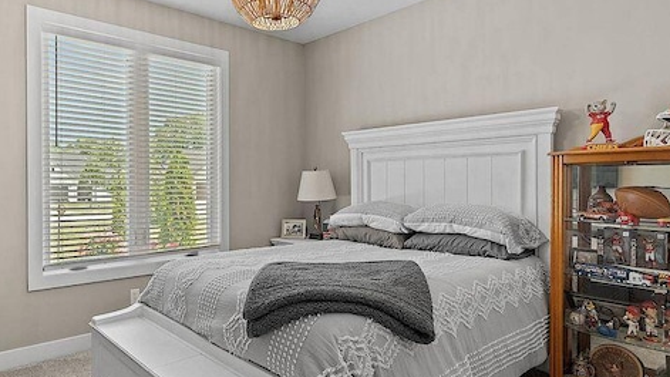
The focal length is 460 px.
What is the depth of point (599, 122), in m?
2.482
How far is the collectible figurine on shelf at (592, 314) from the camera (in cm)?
246.9
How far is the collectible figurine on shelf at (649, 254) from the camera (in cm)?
227.0
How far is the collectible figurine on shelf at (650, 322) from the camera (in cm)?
227.7
